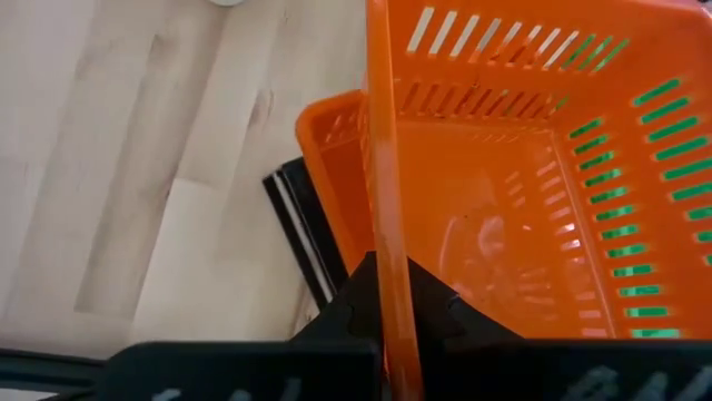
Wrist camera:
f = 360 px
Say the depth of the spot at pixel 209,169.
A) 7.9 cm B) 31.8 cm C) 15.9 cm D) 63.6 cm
B
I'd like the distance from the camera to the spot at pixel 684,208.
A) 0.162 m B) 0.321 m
A
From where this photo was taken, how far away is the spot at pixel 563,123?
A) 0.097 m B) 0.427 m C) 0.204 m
C
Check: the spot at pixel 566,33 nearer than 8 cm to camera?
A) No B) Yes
A
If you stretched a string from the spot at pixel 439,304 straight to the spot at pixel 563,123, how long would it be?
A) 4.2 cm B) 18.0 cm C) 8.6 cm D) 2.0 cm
B
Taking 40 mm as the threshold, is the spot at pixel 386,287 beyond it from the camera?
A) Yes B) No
A
